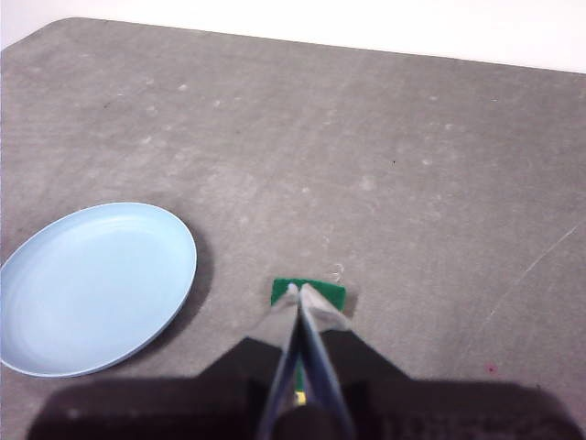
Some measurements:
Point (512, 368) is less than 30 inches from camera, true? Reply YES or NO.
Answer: YES
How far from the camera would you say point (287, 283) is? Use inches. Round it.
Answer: about 15 inches
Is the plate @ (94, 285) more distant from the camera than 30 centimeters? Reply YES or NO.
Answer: YES
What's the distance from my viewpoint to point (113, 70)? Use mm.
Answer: about 734 millimeters
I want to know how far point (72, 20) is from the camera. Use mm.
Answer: about 900 millimeters
